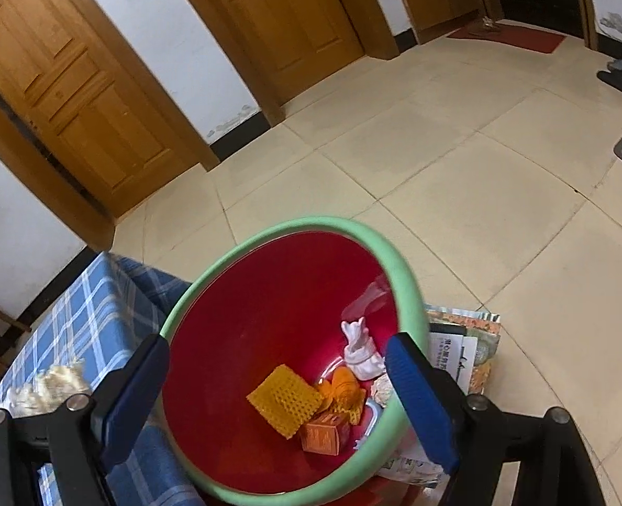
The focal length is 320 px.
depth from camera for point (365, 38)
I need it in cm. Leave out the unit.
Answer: 177
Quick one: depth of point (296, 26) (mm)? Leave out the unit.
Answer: 1628
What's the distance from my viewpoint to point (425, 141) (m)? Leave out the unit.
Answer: 1.12
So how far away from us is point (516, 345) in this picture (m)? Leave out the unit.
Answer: 0.58
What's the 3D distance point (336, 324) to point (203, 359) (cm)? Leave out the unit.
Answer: 19
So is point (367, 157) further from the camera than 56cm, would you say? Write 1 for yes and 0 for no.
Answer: 1
